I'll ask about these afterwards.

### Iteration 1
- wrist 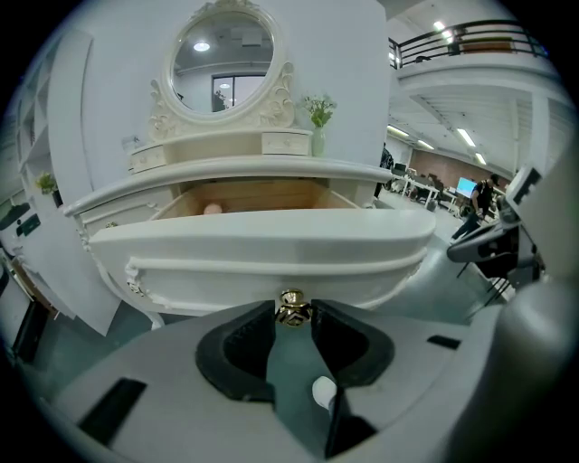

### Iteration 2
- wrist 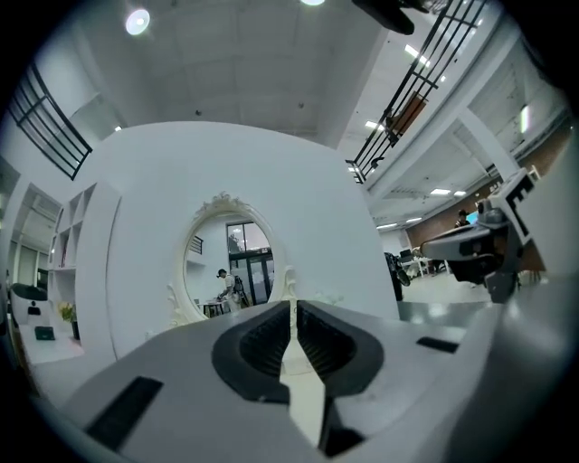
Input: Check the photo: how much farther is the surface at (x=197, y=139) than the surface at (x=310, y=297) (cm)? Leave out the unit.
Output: 29.9
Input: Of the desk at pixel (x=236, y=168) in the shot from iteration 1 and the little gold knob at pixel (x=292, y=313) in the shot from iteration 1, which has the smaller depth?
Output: little gold knob
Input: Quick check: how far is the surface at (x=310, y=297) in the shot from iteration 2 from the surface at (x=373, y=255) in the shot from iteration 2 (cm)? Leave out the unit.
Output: 45.5
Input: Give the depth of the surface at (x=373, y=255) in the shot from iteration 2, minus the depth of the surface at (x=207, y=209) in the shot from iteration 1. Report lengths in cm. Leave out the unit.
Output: 46.4
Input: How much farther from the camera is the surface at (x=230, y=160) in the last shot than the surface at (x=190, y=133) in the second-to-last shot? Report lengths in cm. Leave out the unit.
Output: 43.8
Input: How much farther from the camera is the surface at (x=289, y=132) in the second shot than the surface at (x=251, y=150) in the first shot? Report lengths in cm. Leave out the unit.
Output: 403.1
